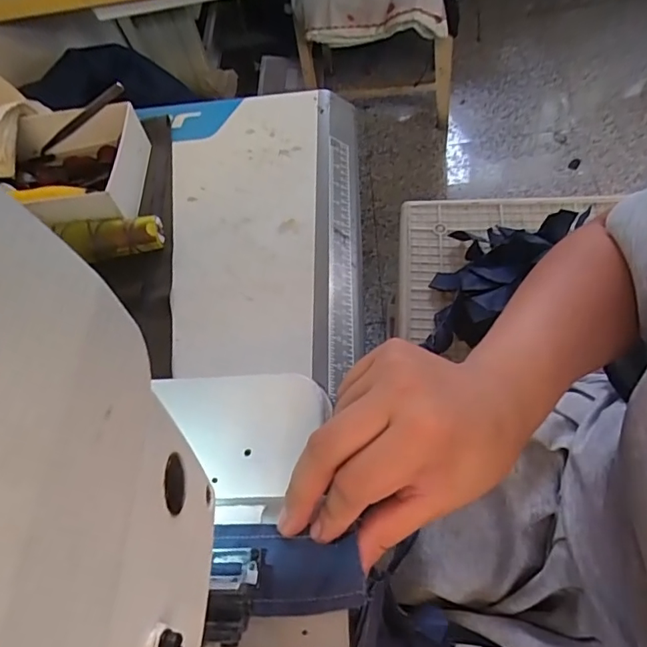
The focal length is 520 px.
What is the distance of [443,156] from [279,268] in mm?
1258

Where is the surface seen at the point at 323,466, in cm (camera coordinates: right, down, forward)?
(0.0, 6.1, 22.5)

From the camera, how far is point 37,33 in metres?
0.98

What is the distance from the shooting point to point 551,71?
5.362 ft

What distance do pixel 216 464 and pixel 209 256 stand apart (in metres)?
0.26

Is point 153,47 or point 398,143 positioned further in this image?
point 398,143

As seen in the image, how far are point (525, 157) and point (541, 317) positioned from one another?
4.488ft

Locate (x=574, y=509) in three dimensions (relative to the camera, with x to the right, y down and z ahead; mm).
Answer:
(204, 150, 425)

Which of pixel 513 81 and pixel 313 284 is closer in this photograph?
pixel 313 284

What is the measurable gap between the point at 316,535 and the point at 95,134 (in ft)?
1.62

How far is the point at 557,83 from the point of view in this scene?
1.63 meters

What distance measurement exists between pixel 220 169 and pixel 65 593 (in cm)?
51.1

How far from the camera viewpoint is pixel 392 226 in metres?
1.46

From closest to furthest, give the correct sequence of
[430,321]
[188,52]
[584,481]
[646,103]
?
[584,481]
[430,321]
[188,52]
[646,103]

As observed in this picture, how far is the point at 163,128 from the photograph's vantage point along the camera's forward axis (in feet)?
1.89

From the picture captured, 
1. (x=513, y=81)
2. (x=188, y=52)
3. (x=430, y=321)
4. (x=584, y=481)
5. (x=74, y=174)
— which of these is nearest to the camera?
(x=584, y=481)

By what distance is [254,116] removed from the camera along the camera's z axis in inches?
22.83

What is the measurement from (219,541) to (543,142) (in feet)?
5.36

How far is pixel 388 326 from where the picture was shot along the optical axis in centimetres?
129.4

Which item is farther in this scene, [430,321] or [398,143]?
[398,143]

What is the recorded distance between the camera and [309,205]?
0.50 meters

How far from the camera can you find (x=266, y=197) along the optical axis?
51.1cm

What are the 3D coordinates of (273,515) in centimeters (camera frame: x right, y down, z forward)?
(-2.4, 9.2, 25.2)
